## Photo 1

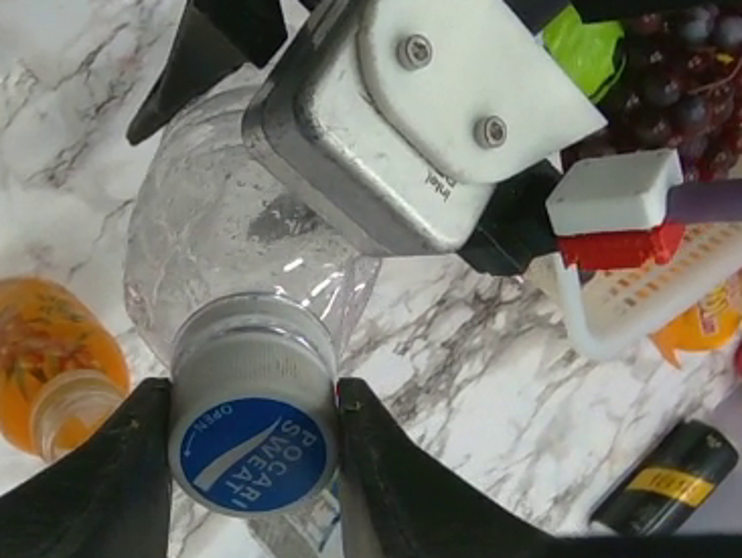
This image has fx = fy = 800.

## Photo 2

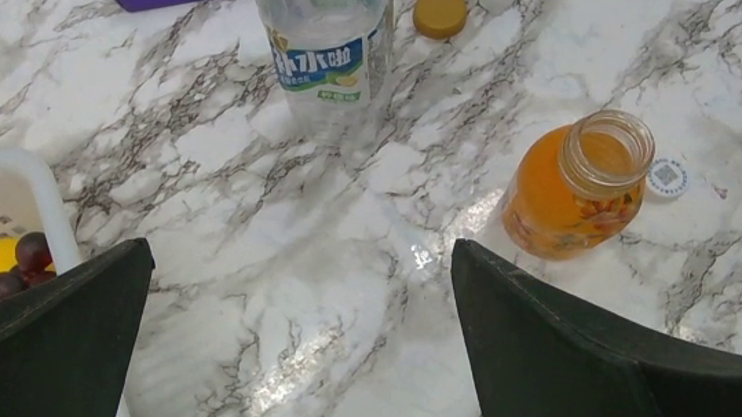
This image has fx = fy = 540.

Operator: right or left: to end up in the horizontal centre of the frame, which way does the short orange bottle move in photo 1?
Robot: Right
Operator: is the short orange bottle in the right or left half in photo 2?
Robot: Right
